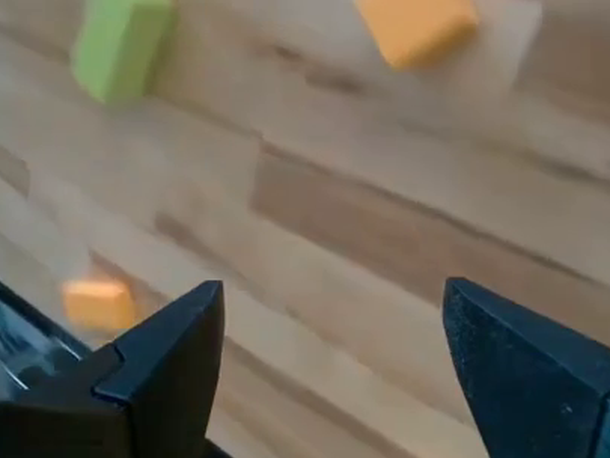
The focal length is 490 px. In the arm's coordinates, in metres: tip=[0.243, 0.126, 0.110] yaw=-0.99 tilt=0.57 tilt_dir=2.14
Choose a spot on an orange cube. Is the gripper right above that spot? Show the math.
Orange cube: at (413, 5)
Going straight down, the gripper lands at: (475, 174)
Error right in the picture ~ -0.022 m
Error up in the picture ~ 0.065 m
Picture right, in the arm's axes = (cos(yaw), sin(yaw)) = (cos(-0.99), sin(-0.99)) = (0.549, -0.836)
Picture up, in the arm's axes = (-sin(yaw), cos(yaw)) = (0.836, 0.549)
Move = error right * picture right + error up * picture up = -0.022 * (0.549, -0.836) + 0.065 * (0.836, 0.549) = (0.042, 0.054) m
Target = tip + move = (0.243, 0.126) + (0.042, 0.054) = (0.285, 0.180) m
Distance to move = sqrt(0.042**2 + 0.054**2) = 0.068 m
Lined up (within 0.02 m)? 0.068 >= 0.02, so no
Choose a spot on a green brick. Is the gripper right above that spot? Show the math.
Green brick: at (121, 33)
Going straight down, the gripper lands at: (475, 174)
Error right in the picture ~ -0.171 m
Error up in the picture ~ 0.055 m
Picture right, in the arm's axes = (cos(yaw), sin(yaw)) = (cos(-0.99), sin(-0.99)) = (0.549, -0.836)
Picture up, in the arm's axes = (-sin(yaw), cos(yaw)) = (0.836, 0.549)
Move = error right * picture right + error up * picture up = -0.171 * (0.549, -0.836) + 0.055 * (0.836, 0.549) = (-0.048, 0.173) m
Target = tip + move = (0.243, 0.126) + (-0.048, 0.173) = (0.195, 0.299) m
Distance to move = sqrt((-0.048)**2 + 0.173**2) = 0.180 m
Lined up (within 0.02 m)? 0.180 >= 0.02, so no
